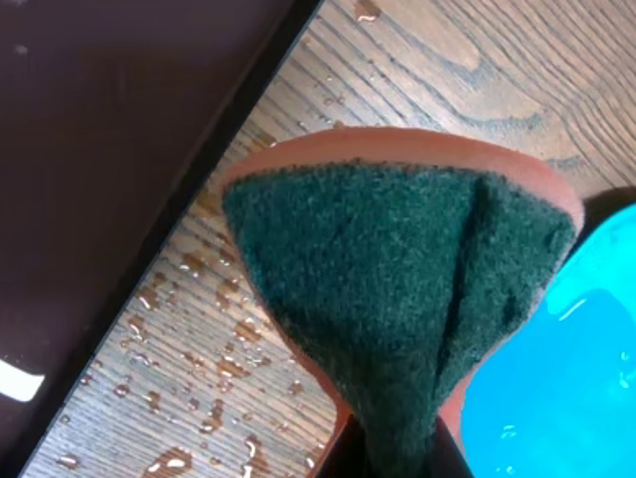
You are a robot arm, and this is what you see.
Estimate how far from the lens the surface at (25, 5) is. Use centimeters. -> roughly 19.7 centimeters
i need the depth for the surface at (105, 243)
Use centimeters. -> roughly 22.1 centimeters
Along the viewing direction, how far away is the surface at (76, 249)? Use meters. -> roughly 0.220 meters
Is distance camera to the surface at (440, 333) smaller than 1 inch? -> no
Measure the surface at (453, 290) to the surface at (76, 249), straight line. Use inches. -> roughly 7.2 inches
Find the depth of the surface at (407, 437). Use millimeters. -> roughly 74 millimeters
